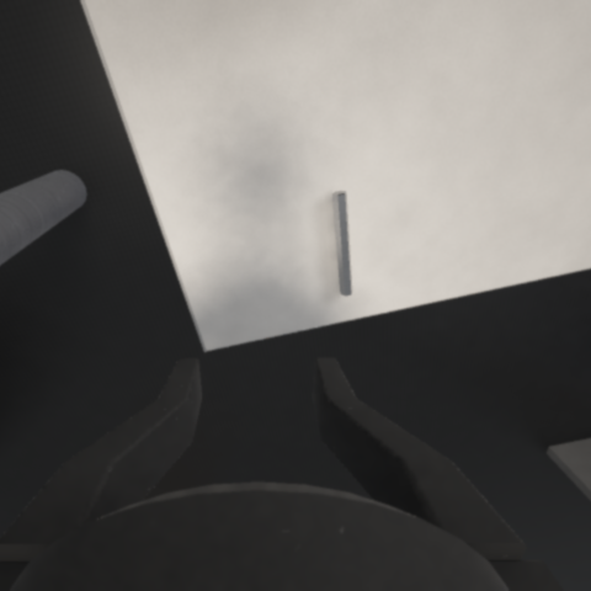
To face the driver bit head-on, the hand should translate 4.3 cm right and 3.1 cm up.
The vertical component of the point at (509, 159)'s offset from the gripper axis, in the wrist image, is 6.9 cm up.
Depth-wise, along the approach, the driver bit lies in front of the fingers by 6.9 cm.
Distance from the fingertips to the point at (309, 118): 11.2 cm.
